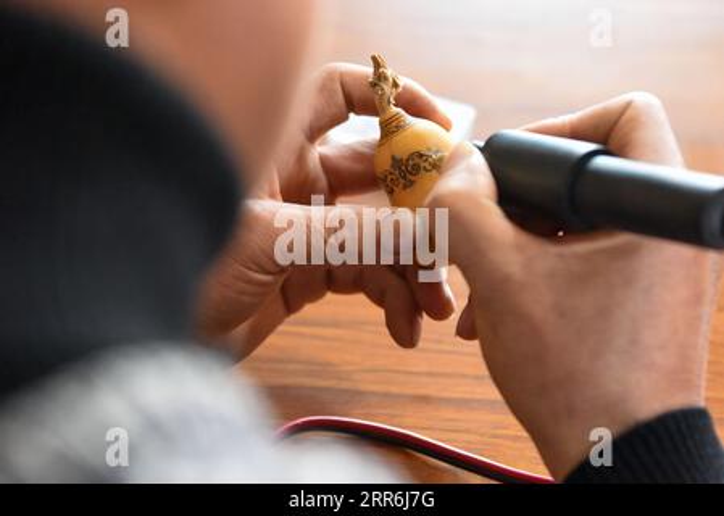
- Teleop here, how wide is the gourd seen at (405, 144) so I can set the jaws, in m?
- Somewhere near 0.029 meters.
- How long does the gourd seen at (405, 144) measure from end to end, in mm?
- Best guess, 60 millimeters.
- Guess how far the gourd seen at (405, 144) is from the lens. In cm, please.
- The depth is 55.2 centimeters.
